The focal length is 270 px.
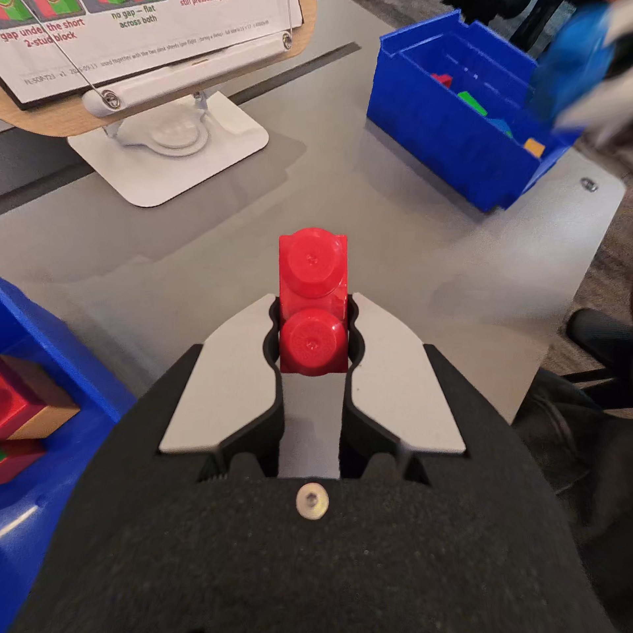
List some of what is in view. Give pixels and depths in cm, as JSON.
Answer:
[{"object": "red two-stud block", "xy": [311, 291], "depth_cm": 10.6}, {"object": "blue bin", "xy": [428, 113], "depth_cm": 38.4}, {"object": "white stand", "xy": [171, 147], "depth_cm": 35.8}]

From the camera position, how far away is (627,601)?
24.9cm

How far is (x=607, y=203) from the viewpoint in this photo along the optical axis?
48.6 cm

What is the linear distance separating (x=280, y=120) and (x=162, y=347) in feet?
1.289

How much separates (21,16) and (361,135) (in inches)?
15.64

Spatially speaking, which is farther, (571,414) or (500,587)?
(571,414)

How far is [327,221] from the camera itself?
0.369m

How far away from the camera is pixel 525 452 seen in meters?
0.061

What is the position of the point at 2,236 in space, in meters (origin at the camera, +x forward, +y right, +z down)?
(0.287, -0.340, -0.086)

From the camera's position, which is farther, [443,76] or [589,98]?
[443,76]

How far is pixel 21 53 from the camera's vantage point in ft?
0.585

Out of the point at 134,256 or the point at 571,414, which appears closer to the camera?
the point at 134,256

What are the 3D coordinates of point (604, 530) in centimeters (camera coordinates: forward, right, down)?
(28.5, 30.9, 22.9)

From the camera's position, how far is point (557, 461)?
1.167ft

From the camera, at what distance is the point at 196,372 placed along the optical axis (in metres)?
0.082

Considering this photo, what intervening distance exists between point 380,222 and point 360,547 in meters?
0.390

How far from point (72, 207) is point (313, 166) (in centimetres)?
31.3

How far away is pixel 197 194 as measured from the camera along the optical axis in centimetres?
34.9
